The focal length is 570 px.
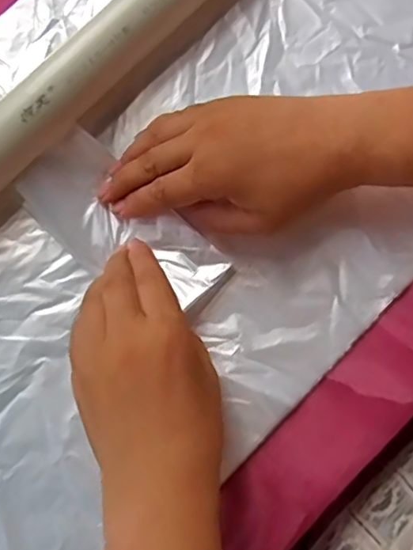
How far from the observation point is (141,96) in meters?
0.356

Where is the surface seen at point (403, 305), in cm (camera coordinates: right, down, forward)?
(11.5, 1.6, 35.2)

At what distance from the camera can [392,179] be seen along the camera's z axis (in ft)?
0.984

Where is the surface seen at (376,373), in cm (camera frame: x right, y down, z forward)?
(9.8, 5.5, 35.1)

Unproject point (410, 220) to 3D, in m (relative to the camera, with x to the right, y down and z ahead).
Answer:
(0.122, -0.034, 0.352)

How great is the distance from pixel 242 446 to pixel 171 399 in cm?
8.4

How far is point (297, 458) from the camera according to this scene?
343 mm

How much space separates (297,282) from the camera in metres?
0.350

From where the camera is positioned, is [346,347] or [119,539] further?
[346,347]

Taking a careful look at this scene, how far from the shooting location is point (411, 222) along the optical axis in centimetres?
35.2

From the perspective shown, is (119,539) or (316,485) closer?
(119,539)

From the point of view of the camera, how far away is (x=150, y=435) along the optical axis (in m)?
0.268

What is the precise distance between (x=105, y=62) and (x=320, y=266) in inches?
6.93

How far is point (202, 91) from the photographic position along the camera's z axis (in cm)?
35.7

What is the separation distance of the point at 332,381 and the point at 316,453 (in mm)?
41

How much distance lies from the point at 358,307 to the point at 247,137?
125 mm

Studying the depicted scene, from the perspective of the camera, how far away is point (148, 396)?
0.272 meters

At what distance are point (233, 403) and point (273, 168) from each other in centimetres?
13.6

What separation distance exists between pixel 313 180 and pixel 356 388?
12.8 centimetres

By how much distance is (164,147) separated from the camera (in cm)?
31.7
